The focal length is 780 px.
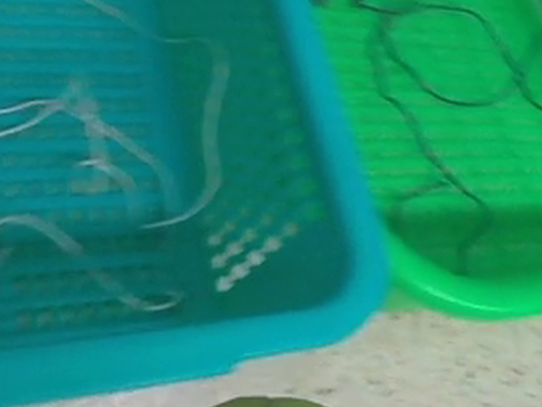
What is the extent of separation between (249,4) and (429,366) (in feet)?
0.633

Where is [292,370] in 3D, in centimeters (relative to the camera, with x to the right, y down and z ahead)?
(1.0, 7.5, 35.7)

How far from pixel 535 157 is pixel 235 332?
0.294 m

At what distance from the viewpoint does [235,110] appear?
337 millimetres

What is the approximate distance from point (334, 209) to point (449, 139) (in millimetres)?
195

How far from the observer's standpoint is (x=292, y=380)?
355 millimetres

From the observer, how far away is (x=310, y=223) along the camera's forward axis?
28.8cm

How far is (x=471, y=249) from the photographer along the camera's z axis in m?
0.419

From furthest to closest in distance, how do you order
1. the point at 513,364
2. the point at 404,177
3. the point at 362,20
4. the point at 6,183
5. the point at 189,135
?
1. the point at 362,20
2. the point at 404,177
3. the point at 513,364
4. the point at 189,135
5. the point at 6,183

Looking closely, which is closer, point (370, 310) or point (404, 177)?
point (370, 310)

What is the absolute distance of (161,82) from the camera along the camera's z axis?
39.4 cm

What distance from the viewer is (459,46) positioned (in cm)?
49.3

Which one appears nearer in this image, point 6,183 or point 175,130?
point 6,183

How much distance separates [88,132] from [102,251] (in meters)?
0.062

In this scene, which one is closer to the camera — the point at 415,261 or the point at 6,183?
the point at 415,261

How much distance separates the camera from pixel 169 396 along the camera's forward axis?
1.088ft

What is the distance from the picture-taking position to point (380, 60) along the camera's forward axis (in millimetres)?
463

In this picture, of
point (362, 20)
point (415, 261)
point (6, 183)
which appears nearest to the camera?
point (415, 261)

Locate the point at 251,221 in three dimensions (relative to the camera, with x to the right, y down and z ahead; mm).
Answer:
(-8, 7, 323)

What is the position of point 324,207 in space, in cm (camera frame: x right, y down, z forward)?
(1.9, 0.1, 28.2)

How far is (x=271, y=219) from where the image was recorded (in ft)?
1.023

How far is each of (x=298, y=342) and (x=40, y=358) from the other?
78mm

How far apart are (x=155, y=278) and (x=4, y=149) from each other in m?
0.092
